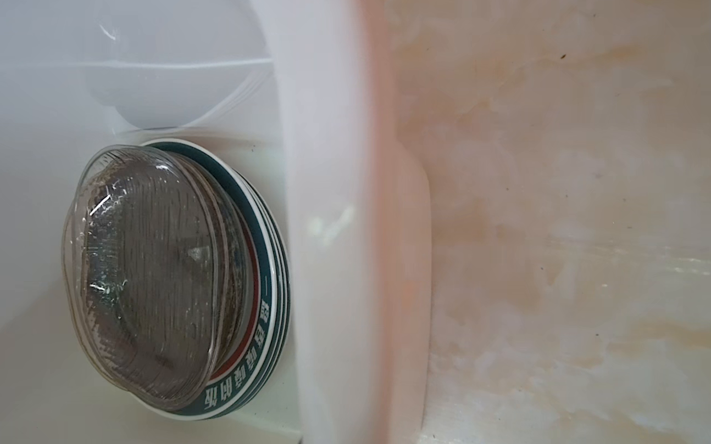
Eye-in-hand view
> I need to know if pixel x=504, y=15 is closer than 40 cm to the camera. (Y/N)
Y
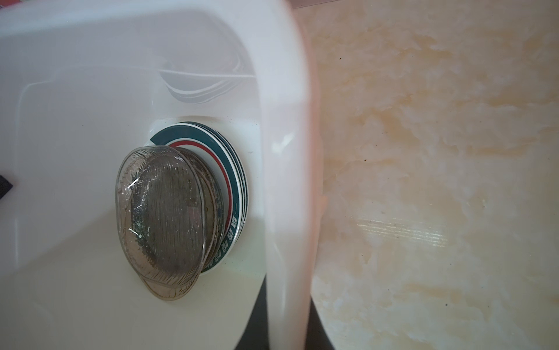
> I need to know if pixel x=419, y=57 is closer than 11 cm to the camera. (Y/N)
N
